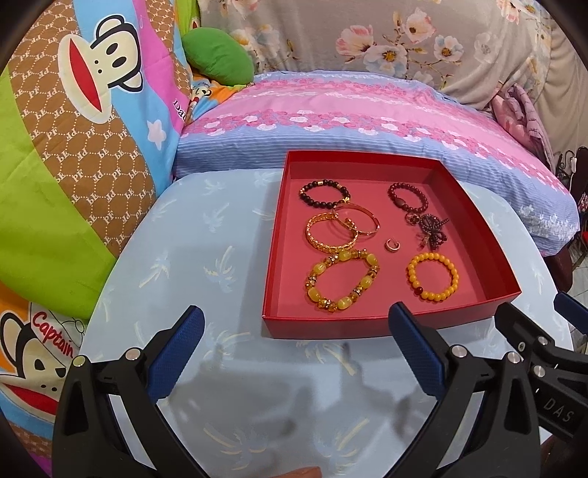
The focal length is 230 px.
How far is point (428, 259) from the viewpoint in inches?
8.89

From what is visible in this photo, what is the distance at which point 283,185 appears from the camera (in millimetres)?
253

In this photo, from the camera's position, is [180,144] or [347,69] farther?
[347,69]

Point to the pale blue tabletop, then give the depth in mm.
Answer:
[206,235], 269 mm

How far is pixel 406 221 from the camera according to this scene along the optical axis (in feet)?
0.881

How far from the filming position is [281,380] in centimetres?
15.7

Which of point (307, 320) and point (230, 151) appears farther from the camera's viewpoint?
point (230, 151)

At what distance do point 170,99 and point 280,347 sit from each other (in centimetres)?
50.5

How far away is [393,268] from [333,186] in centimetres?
15.3

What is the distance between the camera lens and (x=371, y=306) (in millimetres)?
195

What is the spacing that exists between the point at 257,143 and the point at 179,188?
0.525 ft

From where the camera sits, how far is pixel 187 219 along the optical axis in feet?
0.955

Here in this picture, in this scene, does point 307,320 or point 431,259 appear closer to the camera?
point 307,320

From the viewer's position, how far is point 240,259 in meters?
0.242

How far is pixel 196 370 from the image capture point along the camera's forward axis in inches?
6.29

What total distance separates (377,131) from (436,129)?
8.06 inches

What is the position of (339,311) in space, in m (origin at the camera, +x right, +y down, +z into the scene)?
(0.041, 0.066, 0.194)

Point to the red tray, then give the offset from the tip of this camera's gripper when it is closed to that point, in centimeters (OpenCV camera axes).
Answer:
(323, 327), offset (2.1, 2.9, 2.2)

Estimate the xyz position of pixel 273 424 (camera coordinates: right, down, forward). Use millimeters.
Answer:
(-16, 144, 131)
